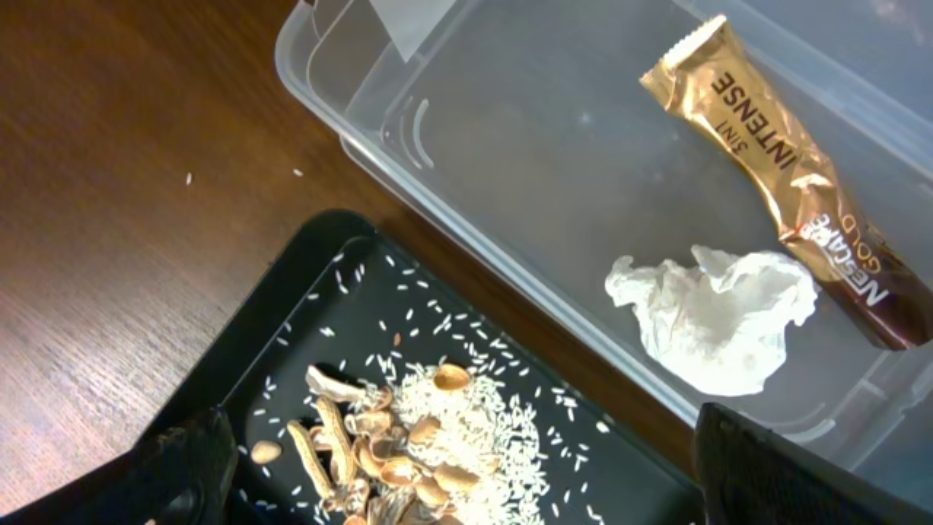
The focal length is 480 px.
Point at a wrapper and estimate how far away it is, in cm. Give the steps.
Position in the image: (773, 146)
Edges: (678, 43), (908, 349)
Apparent size = sqrt((908 - 678)**2 + (349 - 43)**2) = 383 px
Actual size ~ 18.2 cm
Depth = focal length * actual size / apparent size = 480 * 18.2 / 383 = 22.8 cm
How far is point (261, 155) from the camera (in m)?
0.29
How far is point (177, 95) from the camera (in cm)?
29.5
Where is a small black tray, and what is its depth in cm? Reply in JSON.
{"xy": [293, 350], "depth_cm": 27.6}
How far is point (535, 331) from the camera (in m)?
0.26
